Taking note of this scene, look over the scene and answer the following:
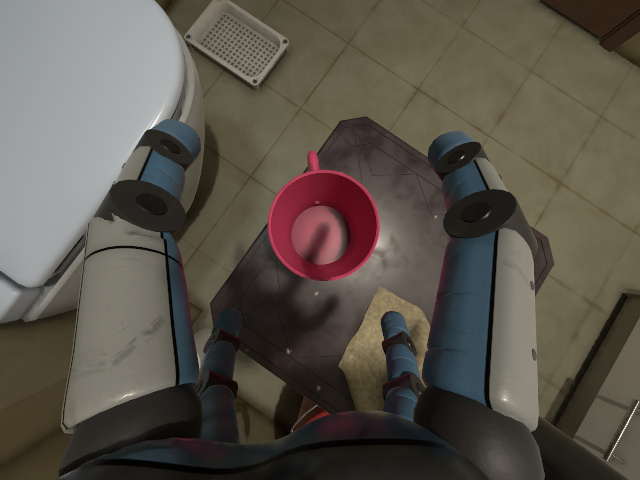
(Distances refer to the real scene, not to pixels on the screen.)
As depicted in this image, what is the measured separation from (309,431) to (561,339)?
1122 millimetres

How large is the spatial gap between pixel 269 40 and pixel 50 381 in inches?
41.23

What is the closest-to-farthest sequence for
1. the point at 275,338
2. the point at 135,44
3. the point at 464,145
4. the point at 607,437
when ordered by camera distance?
the point at 464,145
the point at 275,338
the point at 135,44
the point at 607,437

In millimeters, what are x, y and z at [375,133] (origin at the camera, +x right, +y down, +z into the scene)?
(86, -165, 348)

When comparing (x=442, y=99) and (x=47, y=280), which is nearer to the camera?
(x=47, y=280)

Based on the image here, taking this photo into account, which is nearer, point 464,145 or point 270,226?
point 464,145

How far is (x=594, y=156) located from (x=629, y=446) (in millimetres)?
868

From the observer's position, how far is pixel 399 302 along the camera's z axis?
324 millimetres

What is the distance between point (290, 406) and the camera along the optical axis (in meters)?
0.715

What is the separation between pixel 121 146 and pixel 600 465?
2.993 ft

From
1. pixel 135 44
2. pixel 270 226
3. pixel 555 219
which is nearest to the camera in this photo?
pixel 270 226

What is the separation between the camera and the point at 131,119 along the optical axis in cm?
34.4

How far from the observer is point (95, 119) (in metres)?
0.341

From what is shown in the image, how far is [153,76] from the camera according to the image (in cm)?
35.0

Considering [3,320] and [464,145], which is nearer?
[464,145]

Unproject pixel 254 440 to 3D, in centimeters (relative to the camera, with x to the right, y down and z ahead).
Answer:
(-17.8, 54.4, 60.9)

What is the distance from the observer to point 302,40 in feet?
2.643

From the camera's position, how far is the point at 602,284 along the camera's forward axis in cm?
76.5

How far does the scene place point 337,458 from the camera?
24mm

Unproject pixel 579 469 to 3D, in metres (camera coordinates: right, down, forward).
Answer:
(0.416, 0.368, 0.361)

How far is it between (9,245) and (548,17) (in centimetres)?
162.2

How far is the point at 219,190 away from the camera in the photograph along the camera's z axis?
76.1 centimetres

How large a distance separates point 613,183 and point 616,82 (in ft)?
1.244
